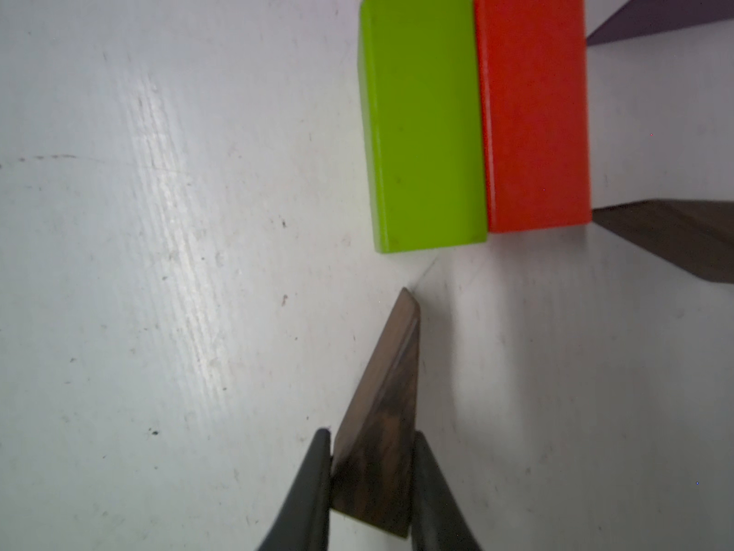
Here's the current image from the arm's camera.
* **closest to lens, point (140, 250) or point (520, 68):** point (520, 68)
* **point (563, 453) z-depth:** 0.125 m
* **range point (563, 453) to point (203, 282):** 0.154 m
* **range point (606, 33) to point (520, 68):** 0.054 m
* **line length point (16, 92) to point (658, 54):** 0.230 m
* **point (203, 282) depth estimate:** 0.112 m
* **point (16, 92) distance to camera:** 0.104 m
